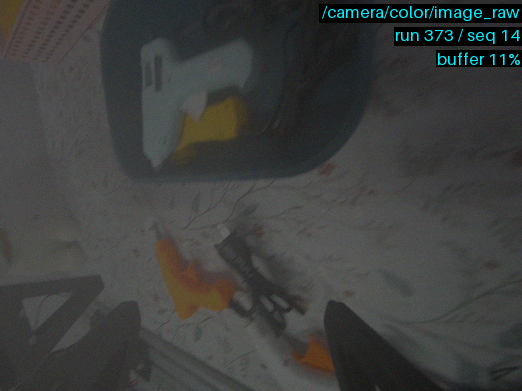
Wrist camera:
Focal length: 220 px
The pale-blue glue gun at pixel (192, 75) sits 173 mm from the gripper's fingertips.
